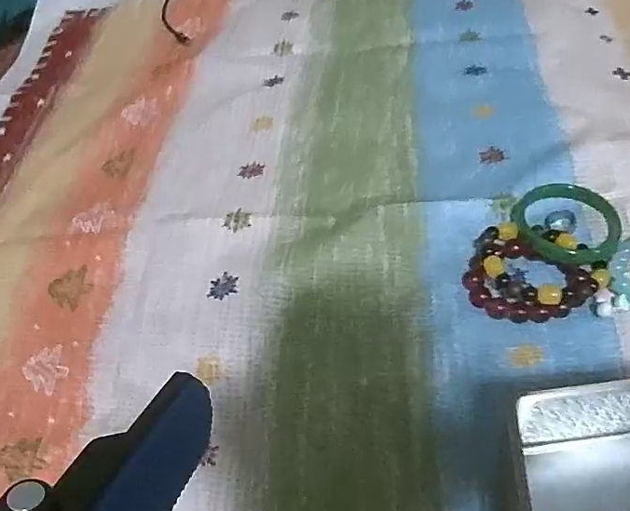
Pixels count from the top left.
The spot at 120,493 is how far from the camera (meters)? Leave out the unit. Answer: 0.083
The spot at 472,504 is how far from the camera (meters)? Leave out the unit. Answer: 0.261
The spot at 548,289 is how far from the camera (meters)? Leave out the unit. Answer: 0.332
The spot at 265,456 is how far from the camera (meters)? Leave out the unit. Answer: 0.297
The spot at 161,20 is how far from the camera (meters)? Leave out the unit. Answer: 0.647
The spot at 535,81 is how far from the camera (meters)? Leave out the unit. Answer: 0.464
